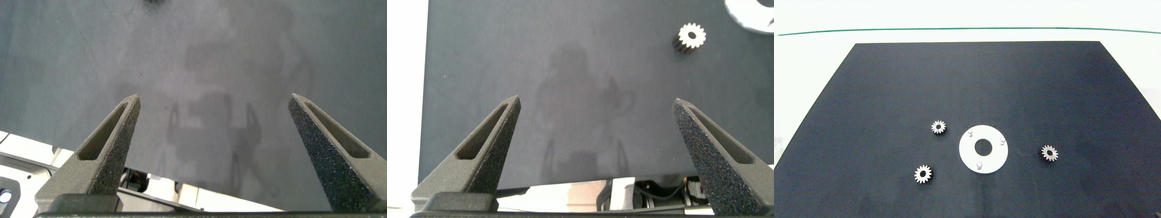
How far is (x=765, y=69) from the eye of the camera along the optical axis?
1.071 ft

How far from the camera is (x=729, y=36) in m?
0.337

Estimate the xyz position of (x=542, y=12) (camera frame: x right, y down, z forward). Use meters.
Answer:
(-0.068, -0.172, 0.349)

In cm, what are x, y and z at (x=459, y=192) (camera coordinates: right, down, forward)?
(-3.7, 2.6, 6.0)

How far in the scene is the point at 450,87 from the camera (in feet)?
1.065

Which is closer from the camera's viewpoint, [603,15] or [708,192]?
[708,192]

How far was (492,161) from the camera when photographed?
8.3 cm

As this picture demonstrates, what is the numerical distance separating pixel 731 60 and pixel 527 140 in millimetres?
365

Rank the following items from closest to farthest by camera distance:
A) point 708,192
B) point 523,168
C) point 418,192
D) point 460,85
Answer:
point 418,192 → point 708,192 → point 523,168 → point 460,85

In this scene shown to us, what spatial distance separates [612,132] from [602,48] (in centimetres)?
14.4

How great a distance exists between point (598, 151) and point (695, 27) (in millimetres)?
255

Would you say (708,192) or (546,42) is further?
(546,42)

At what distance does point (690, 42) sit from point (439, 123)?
1.383ft

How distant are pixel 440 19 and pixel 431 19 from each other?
1.5cm

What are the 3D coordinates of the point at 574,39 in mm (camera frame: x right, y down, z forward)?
(-10, -118, 339)

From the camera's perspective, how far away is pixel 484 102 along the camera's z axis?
32.0 centimetres

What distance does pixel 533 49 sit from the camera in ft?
1.105

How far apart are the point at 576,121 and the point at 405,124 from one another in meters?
0.278

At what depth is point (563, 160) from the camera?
0.305m

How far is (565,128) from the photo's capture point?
314 mm

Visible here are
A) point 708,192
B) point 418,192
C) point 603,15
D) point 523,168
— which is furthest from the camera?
point 603,15

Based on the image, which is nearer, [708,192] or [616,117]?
[708,192]

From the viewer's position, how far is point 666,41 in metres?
0.337
